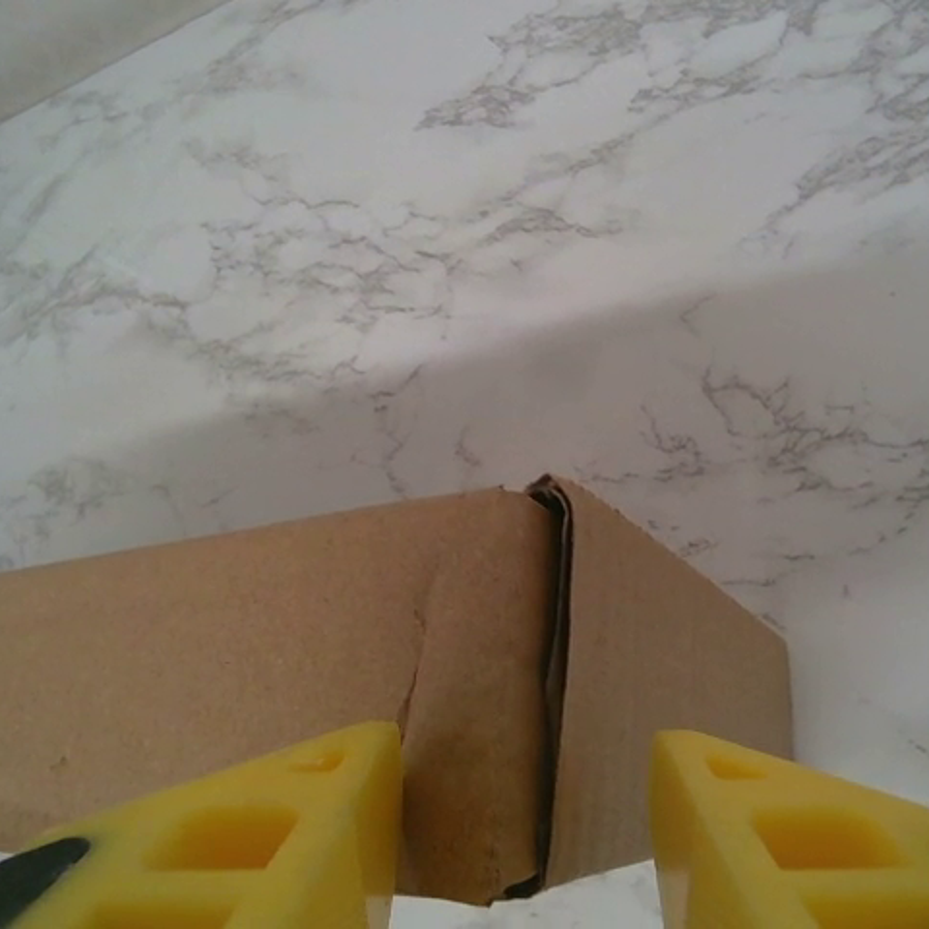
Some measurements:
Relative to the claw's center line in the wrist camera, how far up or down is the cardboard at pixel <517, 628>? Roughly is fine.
up 15mm
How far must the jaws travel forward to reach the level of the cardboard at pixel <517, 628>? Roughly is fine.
7mm
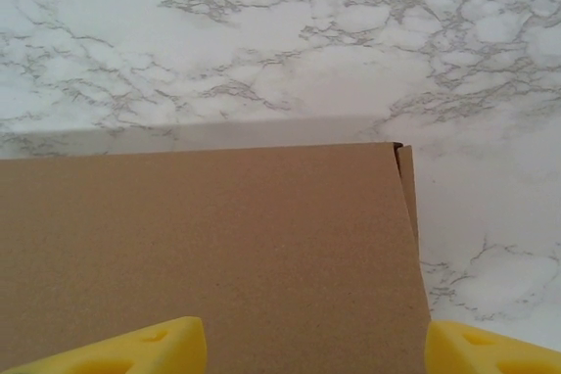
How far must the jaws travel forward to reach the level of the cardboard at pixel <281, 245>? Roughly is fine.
81mm
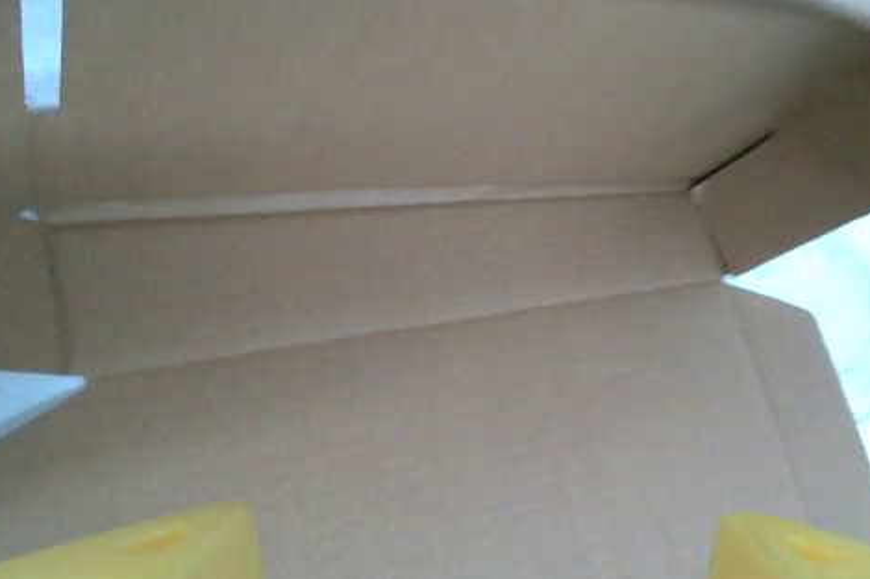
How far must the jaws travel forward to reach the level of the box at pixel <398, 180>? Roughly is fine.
171mm
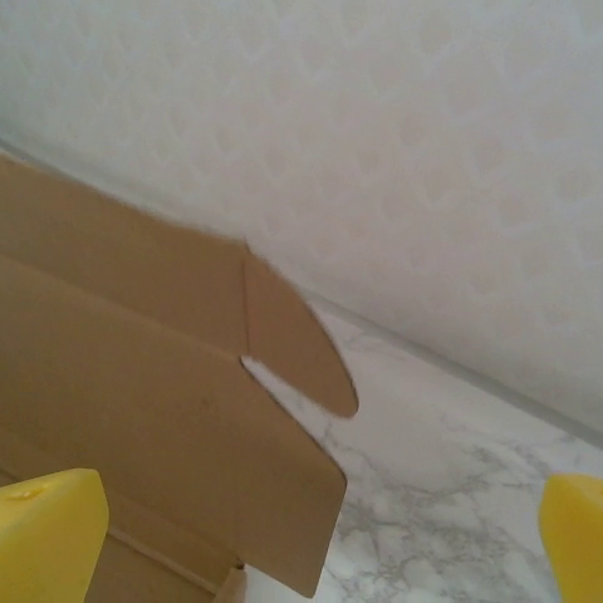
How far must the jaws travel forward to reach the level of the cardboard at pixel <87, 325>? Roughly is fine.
100mm
